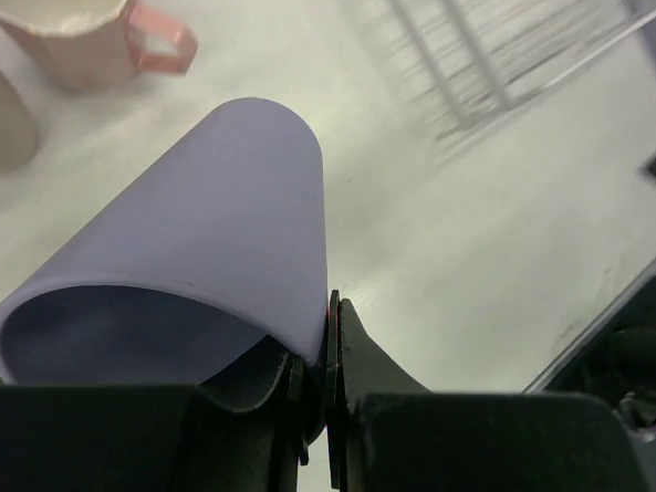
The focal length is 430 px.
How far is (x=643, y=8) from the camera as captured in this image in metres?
0.49

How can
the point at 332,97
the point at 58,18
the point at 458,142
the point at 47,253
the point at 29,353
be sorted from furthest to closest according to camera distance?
the point at 458,142 → the point at 332,97 → the point at 47,253 → the point at 58,18 → the point at 29,353

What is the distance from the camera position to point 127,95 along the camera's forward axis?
1.108 ft

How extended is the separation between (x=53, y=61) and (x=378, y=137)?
24.8 cm

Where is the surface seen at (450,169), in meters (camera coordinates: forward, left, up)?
(0.413, -0.119, 0.074)

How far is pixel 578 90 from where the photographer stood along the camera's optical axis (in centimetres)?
46.2

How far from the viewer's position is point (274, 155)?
157mm

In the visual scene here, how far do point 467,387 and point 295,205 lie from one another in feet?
1.11

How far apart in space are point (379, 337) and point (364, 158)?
0.16 meters

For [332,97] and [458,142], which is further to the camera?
[458,142]

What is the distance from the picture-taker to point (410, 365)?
0.39 meters

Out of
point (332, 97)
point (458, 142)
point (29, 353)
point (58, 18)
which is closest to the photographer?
point (29, 353)

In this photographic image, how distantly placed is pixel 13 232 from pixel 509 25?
1.579 ft

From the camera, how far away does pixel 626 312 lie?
45.6cm

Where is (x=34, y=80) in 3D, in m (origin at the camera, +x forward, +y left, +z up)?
(0.321, 0.213, 0.121)

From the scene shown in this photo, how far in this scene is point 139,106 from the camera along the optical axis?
1.114 feet

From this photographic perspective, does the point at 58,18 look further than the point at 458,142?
No

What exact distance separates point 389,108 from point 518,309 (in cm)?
23.6

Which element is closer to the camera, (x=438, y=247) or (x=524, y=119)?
(x=438, y=247)

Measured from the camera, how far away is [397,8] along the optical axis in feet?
1.33

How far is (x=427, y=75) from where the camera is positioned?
1.345 feet

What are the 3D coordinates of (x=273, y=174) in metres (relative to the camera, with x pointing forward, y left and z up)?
(0.146, 0.018, 0.024)

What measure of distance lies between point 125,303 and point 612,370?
479mm
